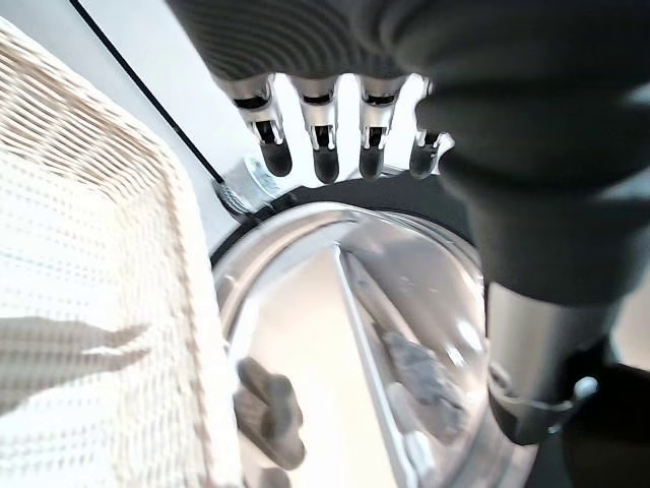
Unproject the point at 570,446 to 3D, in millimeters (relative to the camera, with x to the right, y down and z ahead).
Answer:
(70, 55, 94)

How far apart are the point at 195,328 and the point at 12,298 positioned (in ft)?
0.315

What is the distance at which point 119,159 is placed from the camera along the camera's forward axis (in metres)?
0.245

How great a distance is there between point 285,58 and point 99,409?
0.689 ft

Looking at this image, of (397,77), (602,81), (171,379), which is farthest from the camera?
(171,379)

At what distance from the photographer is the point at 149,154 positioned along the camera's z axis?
24.8 cm

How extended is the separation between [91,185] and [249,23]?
245 mm

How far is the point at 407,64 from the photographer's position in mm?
61

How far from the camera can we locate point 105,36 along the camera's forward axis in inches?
39.11

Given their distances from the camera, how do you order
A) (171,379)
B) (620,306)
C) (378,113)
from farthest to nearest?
(171,379) > (378,113) > (620,306)

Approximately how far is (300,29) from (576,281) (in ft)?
0.246

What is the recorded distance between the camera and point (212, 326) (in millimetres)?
203

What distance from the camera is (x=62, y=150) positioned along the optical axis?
0.729ft

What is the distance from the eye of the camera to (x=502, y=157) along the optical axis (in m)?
0.056

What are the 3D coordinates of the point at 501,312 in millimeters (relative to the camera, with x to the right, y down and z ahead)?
(40, 12, 76)

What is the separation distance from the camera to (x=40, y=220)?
0.675 ft

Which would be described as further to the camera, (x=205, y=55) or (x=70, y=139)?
(x=70, y=139)

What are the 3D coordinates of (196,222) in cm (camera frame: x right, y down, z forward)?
(-10.5, -3.1, 24.5)

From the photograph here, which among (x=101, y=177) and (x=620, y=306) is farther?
(x=101, y=177)

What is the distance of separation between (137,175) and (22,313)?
0.413ft

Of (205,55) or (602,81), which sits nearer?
(602,81)

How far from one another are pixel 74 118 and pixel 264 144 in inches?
6.32

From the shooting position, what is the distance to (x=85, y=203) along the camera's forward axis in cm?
23.7
